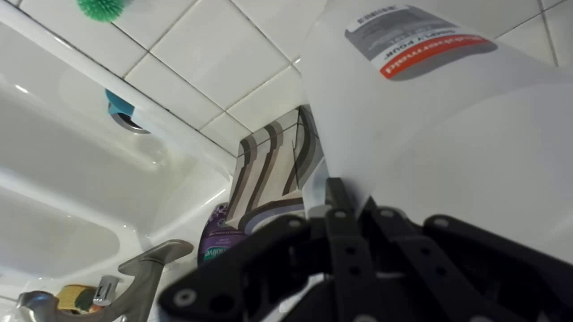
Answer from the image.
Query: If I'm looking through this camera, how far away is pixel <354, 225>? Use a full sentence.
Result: Pixel <354, 225> sits 12.0cm from the camera.
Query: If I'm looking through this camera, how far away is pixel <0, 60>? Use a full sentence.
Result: Pixel <0, 60> sits 55.0cm from the camera.
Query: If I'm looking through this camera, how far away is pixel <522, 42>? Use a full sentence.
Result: Pixel <522, 42> sits 33.8cm from the camera.
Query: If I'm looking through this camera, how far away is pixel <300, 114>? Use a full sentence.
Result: Pixel <300, 114> sits 39.7cm from the camera.
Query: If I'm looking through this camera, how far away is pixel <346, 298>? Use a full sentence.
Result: Pixel <346, 298> sits 7.7cm from the camera.
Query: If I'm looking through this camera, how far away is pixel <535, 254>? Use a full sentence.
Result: Pixel <535, 254> sits 10.4cm from the camera.
